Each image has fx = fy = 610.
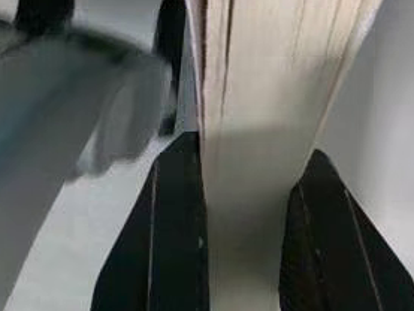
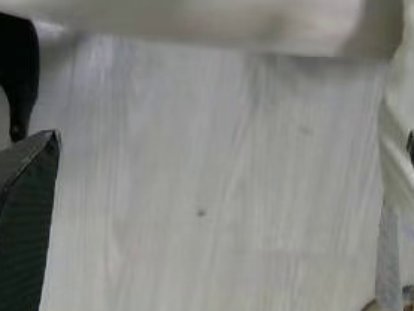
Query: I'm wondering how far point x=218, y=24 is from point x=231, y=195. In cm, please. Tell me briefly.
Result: 49.4 cm or so.
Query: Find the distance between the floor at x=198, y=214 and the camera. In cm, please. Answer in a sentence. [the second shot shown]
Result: It's 70.0 cm away.
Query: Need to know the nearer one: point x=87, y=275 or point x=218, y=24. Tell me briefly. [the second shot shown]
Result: Should be point x=218, y=24.
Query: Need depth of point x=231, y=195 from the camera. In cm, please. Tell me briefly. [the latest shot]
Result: Depth: 69.9 cm.
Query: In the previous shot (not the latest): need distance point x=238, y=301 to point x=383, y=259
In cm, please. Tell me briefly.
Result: About 2.7 cm apart.
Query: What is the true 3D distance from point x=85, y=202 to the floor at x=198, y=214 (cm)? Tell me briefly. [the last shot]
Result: About 12.6 cm.
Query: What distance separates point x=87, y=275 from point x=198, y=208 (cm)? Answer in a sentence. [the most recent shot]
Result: My estimate is 14.4 cm.
